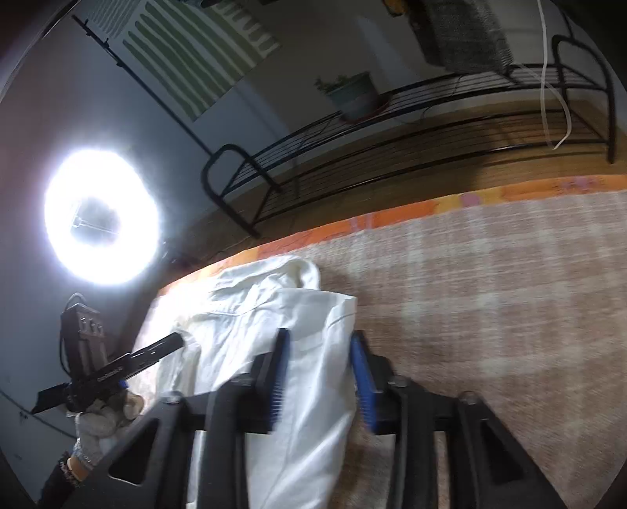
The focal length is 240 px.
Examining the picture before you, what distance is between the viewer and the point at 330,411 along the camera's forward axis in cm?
10.3

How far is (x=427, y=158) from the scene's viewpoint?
67.9 centimetres

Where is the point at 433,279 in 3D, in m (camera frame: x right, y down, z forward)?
(0.067, 0.005, 0.124)

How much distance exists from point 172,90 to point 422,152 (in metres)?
0.89

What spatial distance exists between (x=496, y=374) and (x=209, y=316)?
0.801 feet

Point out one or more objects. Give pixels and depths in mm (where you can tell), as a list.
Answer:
- shirt (250, 324)
- black metal rack (431, 130)
- bright ring light (102, 215)
- potted plant (352, 94): 523 mm

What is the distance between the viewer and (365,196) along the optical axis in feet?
2.44

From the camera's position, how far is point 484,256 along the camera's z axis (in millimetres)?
112

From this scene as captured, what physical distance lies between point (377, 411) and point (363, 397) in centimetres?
1.2

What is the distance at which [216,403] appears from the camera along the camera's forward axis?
0.207 ft

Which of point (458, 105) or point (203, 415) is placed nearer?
point (203, 415)

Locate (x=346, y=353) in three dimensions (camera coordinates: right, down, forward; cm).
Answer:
(1.5, 3.9, 10.9)

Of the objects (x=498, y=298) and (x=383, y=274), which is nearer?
(x=498, y=298)

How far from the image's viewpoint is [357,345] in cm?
10.2

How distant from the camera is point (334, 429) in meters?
0.10

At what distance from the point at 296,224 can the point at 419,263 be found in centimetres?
75.9

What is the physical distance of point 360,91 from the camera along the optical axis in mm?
518

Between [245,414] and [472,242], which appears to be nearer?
[245,414]
